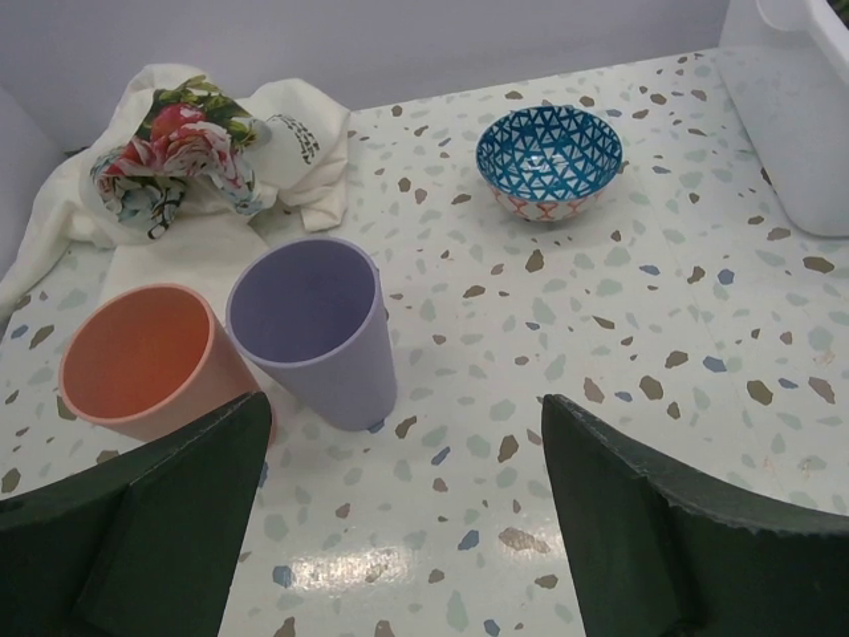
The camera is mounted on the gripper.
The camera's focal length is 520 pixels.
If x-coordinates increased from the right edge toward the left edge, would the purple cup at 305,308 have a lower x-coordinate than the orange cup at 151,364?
yes
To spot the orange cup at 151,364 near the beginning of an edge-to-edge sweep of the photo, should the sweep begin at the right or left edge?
left
